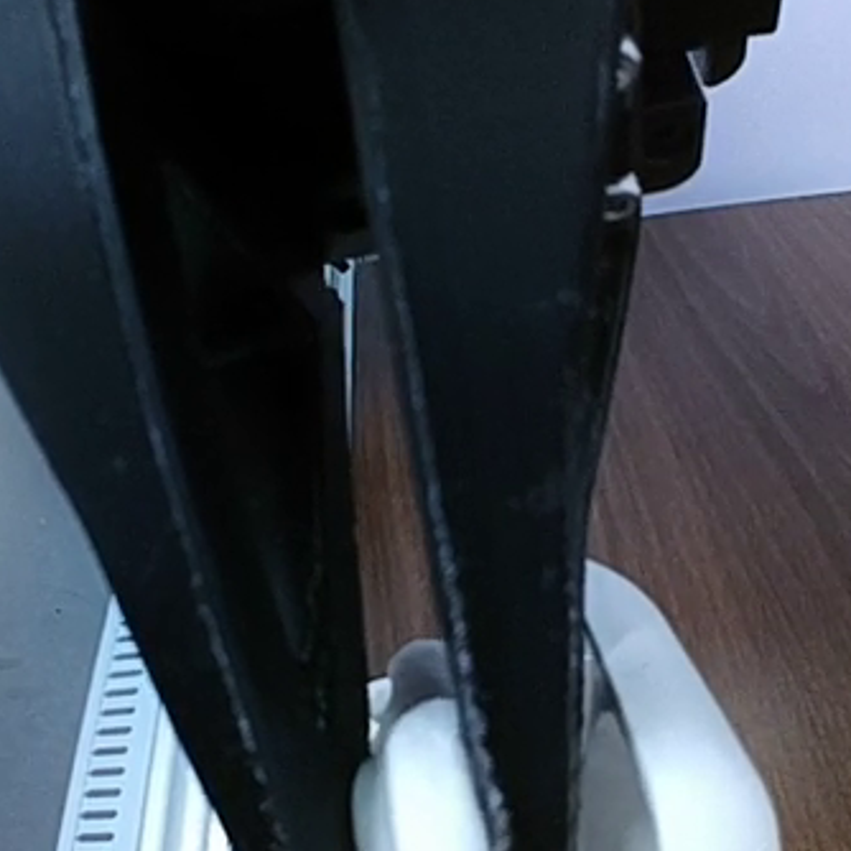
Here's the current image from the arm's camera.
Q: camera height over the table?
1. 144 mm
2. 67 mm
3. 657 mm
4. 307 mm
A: 4
